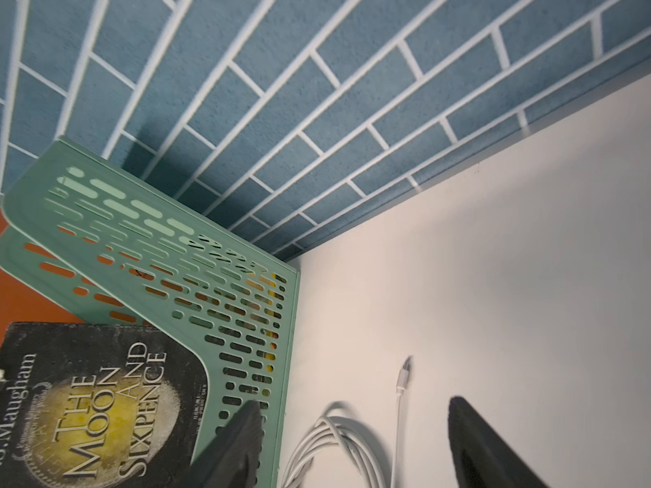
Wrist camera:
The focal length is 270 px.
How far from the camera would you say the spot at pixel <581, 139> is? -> 21.3 cm
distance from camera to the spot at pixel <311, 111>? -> 28.5 cm
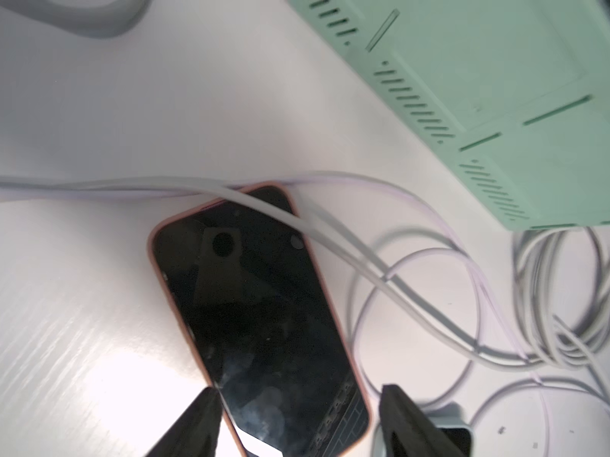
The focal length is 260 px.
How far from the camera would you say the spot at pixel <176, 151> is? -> 12.5 cm
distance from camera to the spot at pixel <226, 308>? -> 12.6 cm
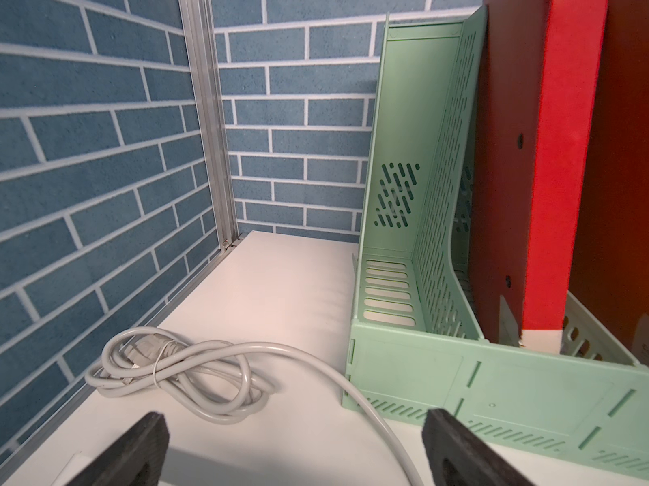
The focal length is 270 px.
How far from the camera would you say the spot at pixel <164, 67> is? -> 36.3 cm
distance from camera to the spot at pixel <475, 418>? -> 20.1 cm
